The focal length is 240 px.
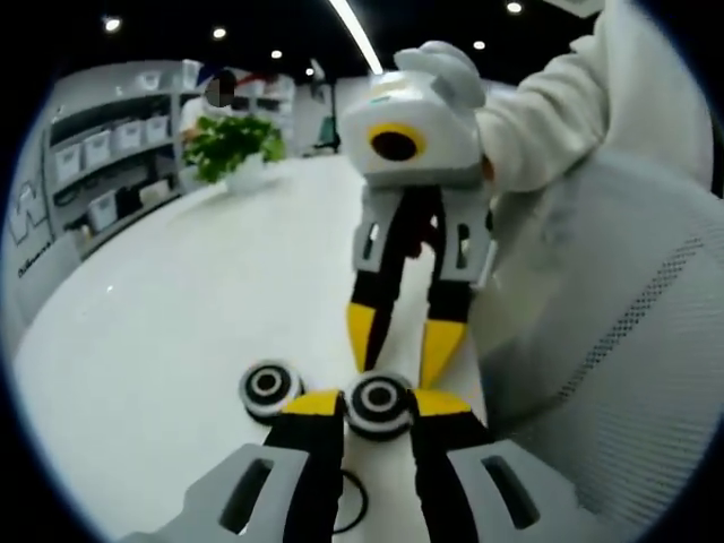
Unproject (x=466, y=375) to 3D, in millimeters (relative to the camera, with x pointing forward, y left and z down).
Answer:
(152, -69, 70)

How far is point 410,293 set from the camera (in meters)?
0.23

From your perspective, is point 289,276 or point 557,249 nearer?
point 557,249

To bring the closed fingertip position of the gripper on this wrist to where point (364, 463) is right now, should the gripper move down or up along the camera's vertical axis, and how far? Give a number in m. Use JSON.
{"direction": "down", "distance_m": 0.045}

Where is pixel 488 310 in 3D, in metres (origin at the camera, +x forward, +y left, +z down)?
(0.224, -0.121, 0.034)

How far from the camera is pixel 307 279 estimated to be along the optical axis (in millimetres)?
257

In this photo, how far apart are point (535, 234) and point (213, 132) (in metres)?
0.86

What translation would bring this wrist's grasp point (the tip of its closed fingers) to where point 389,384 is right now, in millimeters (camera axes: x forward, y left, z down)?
(15, -8, 4)

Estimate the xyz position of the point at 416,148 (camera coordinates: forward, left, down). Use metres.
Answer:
(0.106, -0.023, -0.064)

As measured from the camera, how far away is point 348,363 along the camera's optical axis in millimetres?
166

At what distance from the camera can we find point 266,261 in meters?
0.29

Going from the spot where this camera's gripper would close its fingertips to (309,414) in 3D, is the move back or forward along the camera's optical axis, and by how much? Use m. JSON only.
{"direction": "back", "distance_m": 0.036}

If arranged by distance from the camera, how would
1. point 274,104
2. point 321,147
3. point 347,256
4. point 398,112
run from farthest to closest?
point 274,104 → point 321,147 → point 347,256 → point 398,112

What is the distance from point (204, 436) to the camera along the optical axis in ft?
0.34

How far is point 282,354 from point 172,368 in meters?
0.11

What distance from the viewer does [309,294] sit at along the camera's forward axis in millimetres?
236

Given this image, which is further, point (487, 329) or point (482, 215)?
point (487, 329)

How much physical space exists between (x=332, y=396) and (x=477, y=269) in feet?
0.32

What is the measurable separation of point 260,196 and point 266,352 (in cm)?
59.9

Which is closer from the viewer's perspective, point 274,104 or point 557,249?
point 557,249

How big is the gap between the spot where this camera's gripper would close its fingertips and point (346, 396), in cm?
2.2

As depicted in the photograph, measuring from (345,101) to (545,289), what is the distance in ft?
16.30

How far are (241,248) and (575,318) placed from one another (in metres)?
0.41

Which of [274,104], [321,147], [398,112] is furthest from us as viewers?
[274,104]

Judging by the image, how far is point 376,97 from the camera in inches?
3.62

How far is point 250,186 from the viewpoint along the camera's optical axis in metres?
0.70

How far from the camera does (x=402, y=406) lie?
0.12 m
